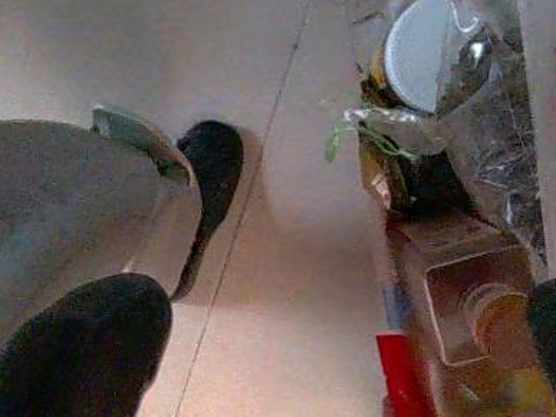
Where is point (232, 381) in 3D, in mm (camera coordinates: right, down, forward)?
(-53, 201, 666)

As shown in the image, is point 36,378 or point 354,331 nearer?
point 36,378

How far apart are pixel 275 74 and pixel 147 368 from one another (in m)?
0.50

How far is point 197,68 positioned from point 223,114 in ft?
0.16

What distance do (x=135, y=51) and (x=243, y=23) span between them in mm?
107

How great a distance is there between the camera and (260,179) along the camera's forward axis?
60.4 centimetres

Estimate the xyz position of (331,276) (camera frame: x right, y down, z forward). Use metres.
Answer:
(0.059, 0.075, 0.635)

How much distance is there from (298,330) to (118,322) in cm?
57.3

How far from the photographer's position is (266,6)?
56.1cm

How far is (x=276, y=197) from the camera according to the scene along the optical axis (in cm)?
61.5

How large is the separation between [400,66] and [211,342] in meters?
0.39

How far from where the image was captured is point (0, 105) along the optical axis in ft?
1.93

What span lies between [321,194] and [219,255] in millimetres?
134

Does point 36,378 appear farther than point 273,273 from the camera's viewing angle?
No

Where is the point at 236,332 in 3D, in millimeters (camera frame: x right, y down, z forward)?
(-47, 141, 653)

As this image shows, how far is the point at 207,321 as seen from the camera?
657 millimetres

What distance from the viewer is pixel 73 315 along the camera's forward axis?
3.04 inches

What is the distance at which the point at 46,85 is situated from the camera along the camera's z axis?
58.1 cm

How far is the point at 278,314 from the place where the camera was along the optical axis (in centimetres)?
64.1

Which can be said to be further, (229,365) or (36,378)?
(229,365)

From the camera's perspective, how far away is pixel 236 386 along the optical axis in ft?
2.19
